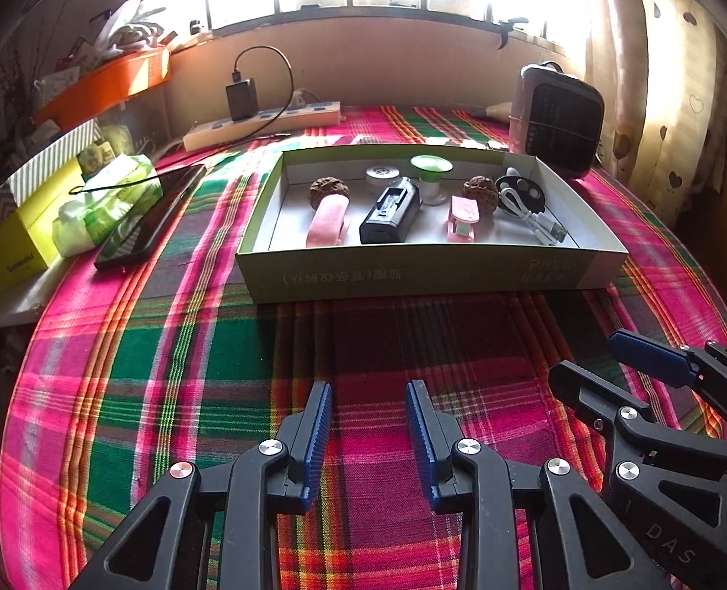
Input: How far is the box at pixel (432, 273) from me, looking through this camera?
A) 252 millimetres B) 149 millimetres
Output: B
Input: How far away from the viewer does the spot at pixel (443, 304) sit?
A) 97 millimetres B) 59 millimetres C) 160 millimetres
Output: C
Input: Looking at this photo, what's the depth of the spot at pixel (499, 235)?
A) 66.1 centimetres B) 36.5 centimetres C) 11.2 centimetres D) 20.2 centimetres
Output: D
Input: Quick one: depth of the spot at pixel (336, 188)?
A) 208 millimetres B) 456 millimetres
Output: A
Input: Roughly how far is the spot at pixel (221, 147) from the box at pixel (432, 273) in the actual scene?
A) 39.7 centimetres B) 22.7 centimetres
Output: A
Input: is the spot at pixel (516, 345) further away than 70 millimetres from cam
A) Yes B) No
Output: A
